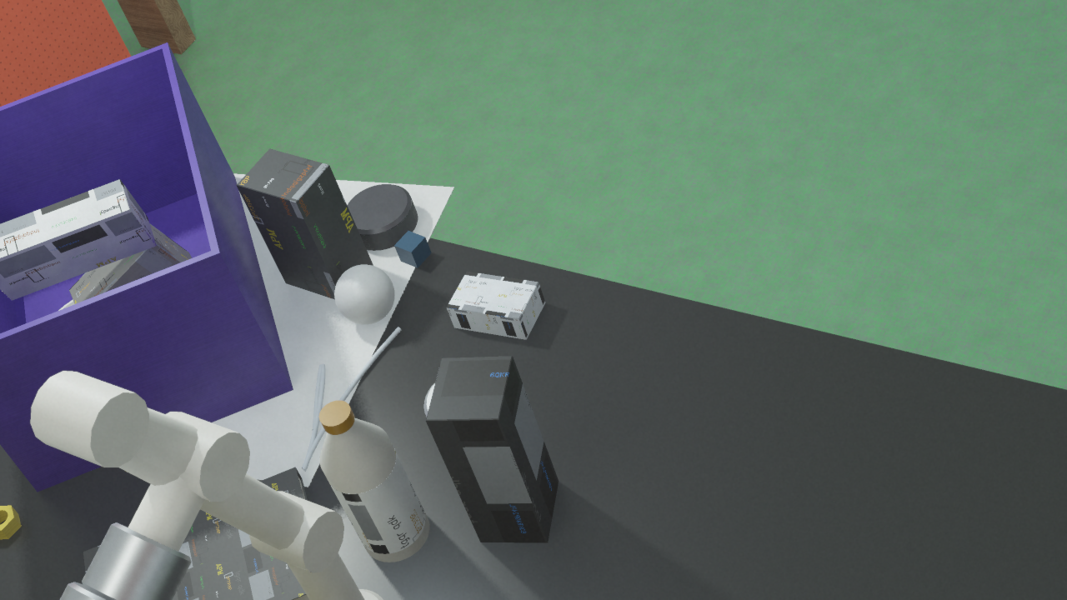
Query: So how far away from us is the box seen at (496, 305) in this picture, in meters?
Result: 1.69 m
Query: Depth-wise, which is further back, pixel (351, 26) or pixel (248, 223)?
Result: Pixel (351, 26)
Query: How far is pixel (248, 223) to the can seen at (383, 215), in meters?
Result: 0.20 m
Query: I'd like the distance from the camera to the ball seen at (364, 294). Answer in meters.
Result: 1.71 m
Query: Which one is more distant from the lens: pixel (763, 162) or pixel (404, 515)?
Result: Pixel (763, 162)
